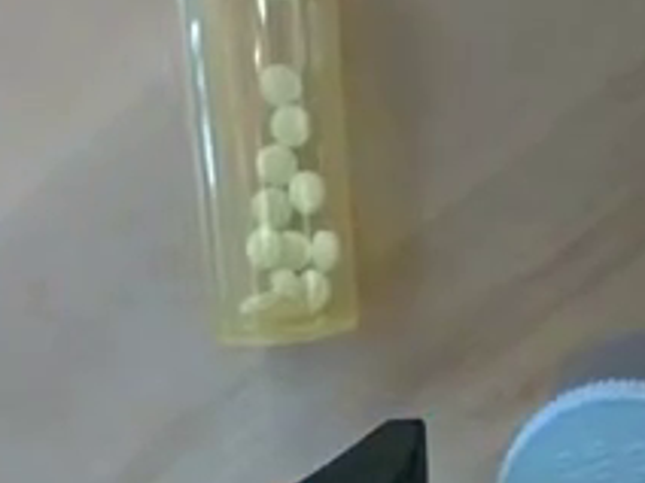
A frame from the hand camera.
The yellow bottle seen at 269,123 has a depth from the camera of 162 mm.
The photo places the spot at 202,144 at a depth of 164 mm.
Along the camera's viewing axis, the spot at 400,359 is 162 mm out.
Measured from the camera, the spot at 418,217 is 159 mm away.
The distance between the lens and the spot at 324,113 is 161 mm.
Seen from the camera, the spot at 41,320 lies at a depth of 181 mm.
